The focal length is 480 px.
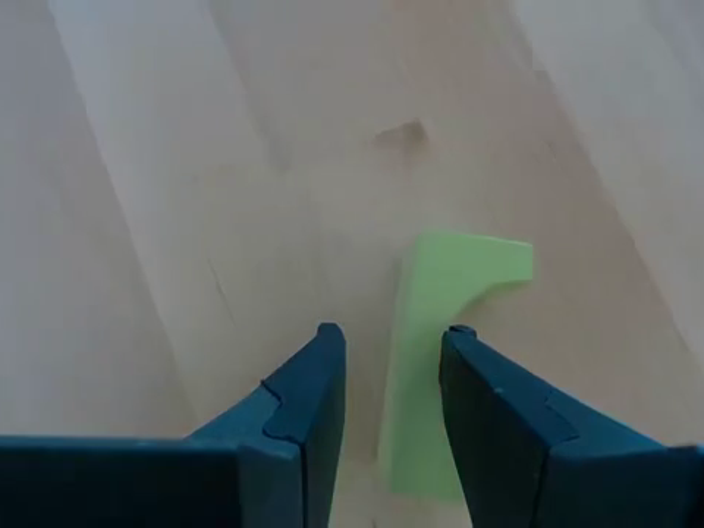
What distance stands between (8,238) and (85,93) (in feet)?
0.17

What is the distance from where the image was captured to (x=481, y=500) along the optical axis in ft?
0.26

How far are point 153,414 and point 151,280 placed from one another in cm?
3.8

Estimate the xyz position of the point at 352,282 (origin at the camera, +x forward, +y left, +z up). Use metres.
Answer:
(0.144, 0.000, -0.006)

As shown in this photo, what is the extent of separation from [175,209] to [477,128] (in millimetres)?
100

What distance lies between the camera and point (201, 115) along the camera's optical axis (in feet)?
0.50

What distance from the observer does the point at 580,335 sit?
0.473 feet

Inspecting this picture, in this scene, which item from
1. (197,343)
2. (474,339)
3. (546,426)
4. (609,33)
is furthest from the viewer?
(609,33)

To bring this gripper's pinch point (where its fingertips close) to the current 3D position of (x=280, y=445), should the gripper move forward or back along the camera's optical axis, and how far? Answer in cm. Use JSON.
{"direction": "back", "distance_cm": 5.2}

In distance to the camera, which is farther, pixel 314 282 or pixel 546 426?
pixel 314 282

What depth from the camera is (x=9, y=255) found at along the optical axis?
0.14 m

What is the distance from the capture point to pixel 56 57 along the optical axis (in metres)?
0.15

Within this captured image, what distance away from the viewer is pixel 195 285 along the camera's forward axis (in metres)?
0.14

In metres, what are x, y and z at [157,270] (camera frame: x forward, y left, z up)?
(0.141, 0.058, -0.002)

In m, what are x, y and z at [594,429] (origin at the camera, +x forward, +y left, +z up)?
(0.062, -0.032, -0.022)

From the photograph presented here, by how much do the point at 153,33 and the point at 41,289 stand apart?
3.56 inches

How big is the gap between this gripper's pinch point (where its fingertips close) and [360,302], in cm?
3.5

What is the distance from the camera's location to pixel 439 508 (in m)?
0.13

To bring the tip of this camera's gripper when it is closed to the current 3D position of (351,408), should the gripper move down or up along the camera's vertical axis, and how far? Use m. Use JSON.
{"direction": "down", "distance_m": 0.021}

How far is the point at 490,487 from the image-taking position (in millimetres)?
75

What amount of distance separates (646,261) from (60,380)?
0.590 ft

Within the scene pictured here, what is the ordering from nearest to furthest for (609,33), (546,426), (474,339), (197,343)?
(546,426)
(474,339)
(197,343)
(609,33)

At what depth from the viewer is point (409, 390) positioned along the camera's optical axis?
131 mm

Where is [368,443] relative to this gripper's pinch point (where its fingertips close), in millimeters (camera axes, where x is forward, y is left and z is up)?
(24, 5, -30)

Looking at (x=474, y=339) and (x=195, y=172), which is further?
(x=195, y=172)

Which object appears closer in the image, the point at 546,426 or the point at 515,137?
the point at 546,426

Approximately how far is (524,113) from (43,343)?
0.542ft
